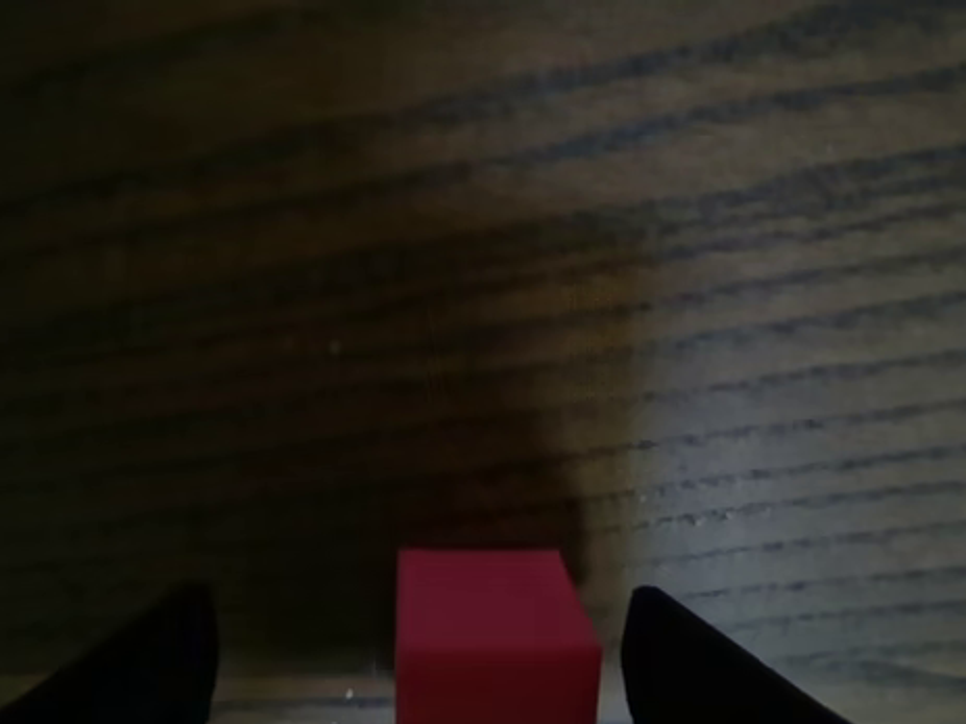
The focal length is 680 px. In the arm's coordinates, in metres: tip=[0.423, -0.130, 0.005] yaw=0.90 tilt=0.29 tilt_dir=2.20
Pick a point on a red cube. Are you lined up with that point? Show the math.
Red cube: at (497, 639)
Where the gripper would land: (412, 627)
Offset right in the image: about 0.010 m
Offset up in the image: about 0.008 m
Image right, in the arm's axes = (cos(yaw), sin(yaw)) = (cos(0.90), sin(0.90)) = (0.622, 0.783)
Image up, in the arm's axes = (-sin(yaw), cos(yaw)) = (-0.783, 0.622)
Move = offset right * image right + offset up * image up = 0.010 * (0.622, 0.783) + 0.008 * (-0.783, 0.622) = (0.000, 0.013) m
Goal = tip + move = (0.423, -0.130) + (0.000, 0.013) = (0.423, -0.117) m
Distance to move = sqrt(0.000^2 + 0.013^2) = 0.013 m
Lined up (within 0.02 m)? 0.013 < 0.02, so yes
